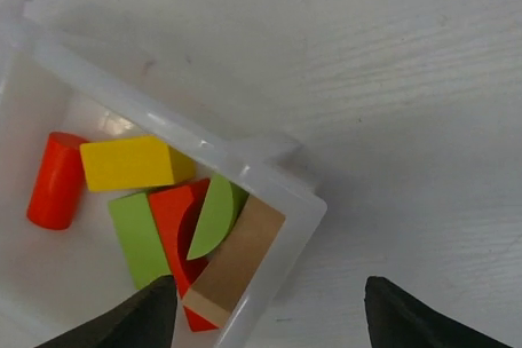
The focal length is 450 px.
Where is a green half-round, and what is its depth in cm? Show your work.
Pixel: (214, 214)
Opposite edges: (199, 215), (232, 226)
Size in pixels = √((232 - 199)² + (226 - 215)²) = 35 px
True size ≈ 1.7 cm
Depth = focal length × true size / size in pixels = 450 × 1.7 / 35 = 21.9 cm
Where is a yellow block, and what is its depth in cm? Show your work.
Pixel: (136, 161)
Opposite edges: (135, 136), (142, 188)
Size in pixels = √((142 - 135)² + (188 - 136)²) = 52 px
True size ≈ 2.5 cm
Depth = focal length × true size / size in pixels = 450 × 2.5 / 52 = 21.6 cm
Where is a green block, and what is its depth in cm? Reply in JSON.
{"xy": [135, 242], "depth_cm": 22.6}
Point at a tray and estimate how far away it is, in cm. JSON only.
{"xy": [281, 153], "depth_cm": 20.5}
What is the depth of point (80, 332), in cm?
9.7
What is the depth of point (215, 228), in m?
0.211
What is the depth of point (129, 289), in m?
0.240
